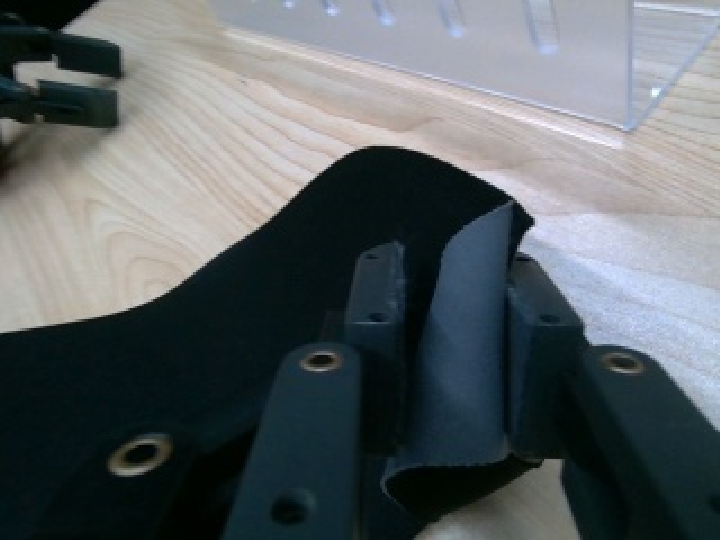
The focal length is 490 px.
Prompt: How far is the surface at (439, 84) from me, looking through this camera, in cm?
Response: Depth: 21.2 cm.

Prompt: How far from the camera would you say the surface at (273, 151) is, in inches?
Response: The depth is 9.3 in.

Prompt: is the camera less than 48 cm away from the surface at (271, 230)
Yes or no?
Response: yes

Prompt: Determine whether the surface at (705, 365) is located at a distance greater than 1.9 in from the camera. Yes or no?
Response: yes

